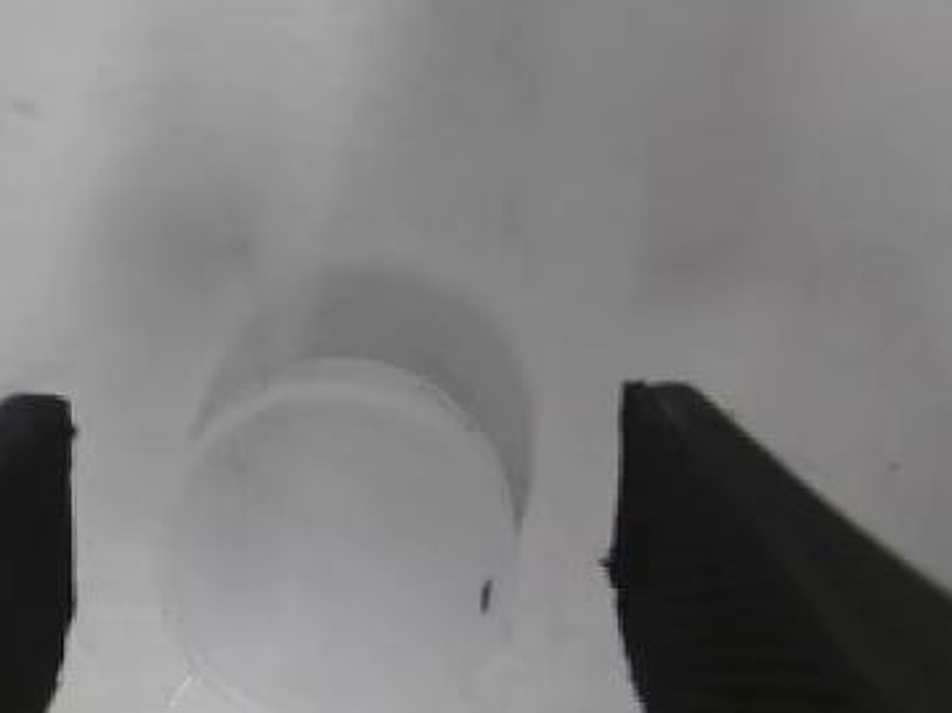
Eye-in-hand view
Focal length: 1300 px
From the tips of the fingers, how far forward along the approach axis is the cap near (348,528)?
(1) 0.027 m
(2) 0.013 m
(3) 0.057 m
2
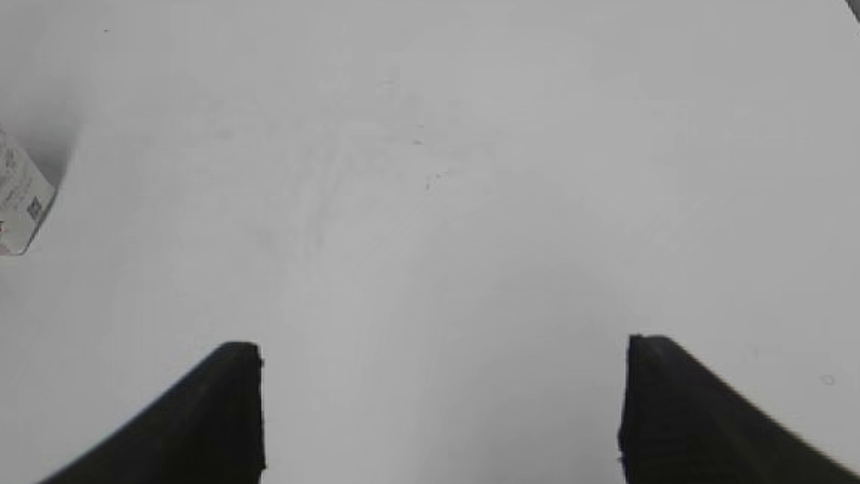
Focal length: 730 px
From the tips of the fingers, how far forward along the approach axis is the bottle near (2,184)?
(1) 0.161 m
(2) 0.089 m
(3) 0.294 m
3
